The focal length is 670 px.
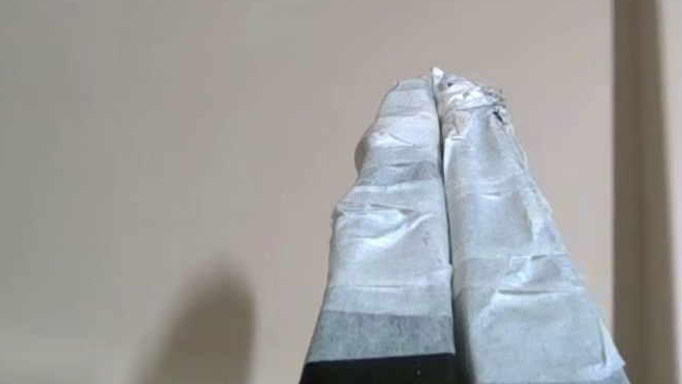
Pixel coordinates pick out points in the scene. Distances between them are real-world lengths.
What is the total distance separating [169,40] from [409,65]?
117 millimetres

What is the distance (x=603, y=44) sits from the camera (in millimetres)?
312

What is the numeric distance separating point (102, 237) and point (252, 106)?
8.5cm

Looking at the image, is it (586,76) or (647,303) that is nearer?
(647,303)

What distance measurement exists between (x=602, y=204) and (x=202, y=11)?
0.21 meters

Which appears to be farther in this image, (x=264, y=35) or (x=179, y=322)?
(x=264, y=35)

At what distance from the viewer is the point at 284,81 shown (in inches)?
12.32

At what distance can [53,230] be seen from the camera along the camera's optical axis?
0.937ft

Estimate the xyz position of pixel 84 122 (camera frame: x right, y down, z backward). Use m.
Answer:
(-0.116, -0.032, -0.308)

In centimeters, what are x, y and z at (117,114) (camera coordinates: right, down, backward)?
(-10.1, -3.6, -30.9)

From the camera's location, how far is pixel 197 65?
31.9 cm

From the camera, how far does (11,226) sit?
0.29 m

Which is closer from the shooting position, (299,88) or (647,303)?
(647,303)

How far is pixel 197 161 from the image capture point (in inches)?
11.68

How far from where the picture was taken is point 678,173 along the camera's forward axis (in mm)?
248

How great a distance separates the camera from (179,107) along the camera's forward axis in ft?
1.02

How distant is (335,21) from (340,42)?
0.01m
